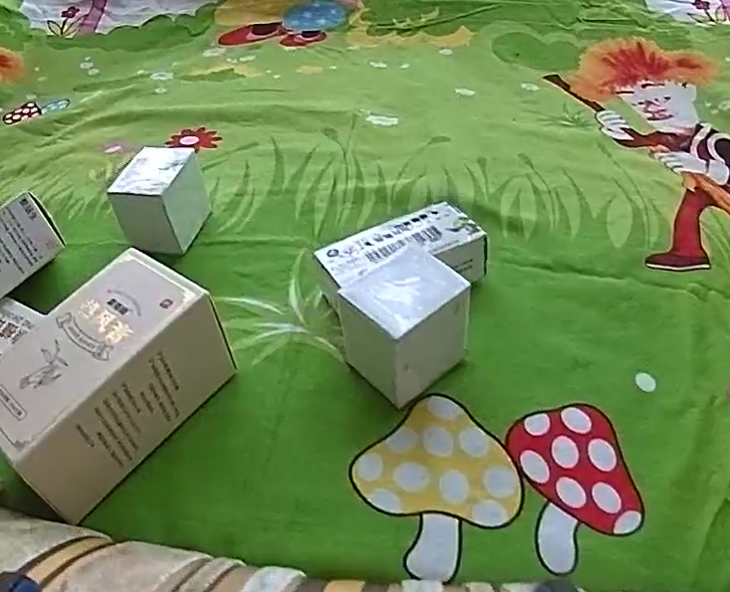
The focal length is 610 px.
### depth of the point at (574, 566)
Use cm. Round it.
19 cm.

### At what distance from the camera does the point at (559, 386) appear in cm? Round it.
25 cm.

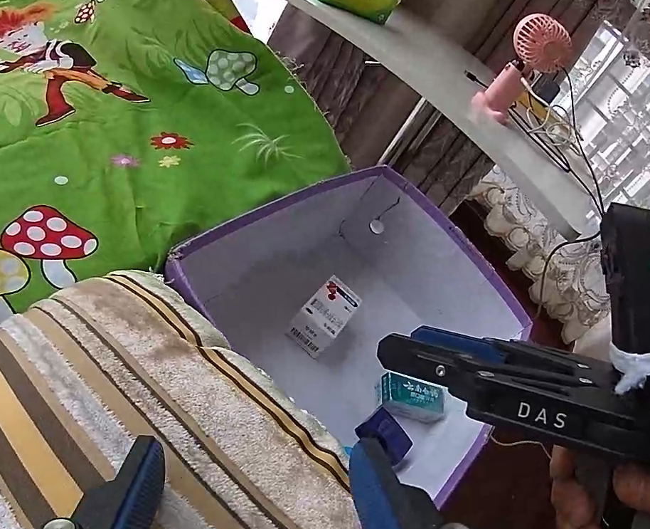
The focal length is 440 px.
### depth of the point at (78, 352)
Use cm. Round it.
14 cm.

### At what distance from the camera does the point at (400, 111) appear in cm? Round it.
128 cm.

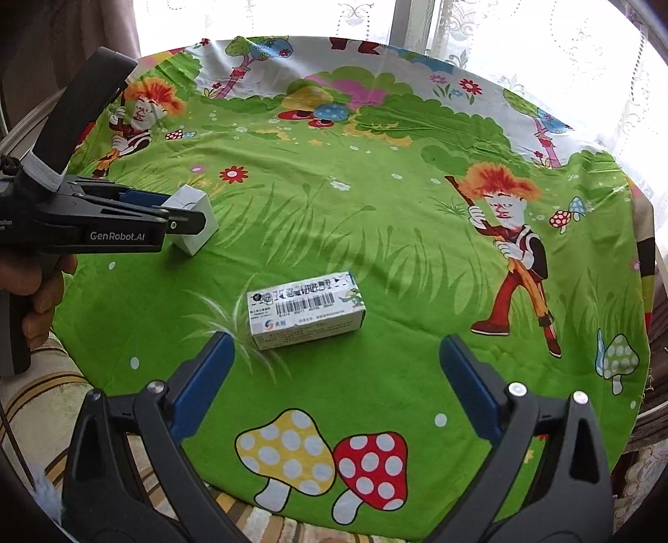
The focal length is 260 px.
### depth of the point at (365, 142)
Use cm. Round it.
34 cm.

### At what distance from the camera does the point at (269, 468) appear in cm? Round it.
11 cm.

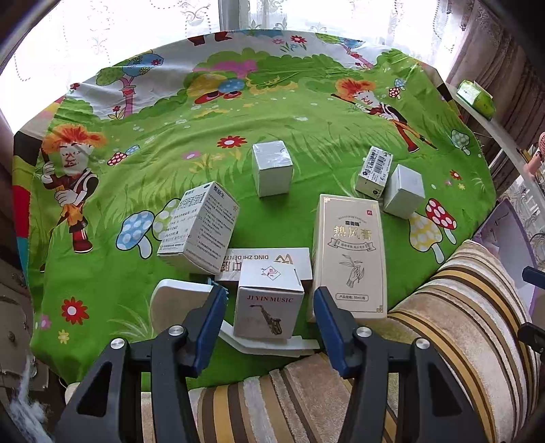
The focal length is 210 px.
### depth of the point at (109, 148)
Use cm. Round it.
26 cm.

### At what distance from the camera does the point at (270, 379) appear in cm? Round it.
12 cm.

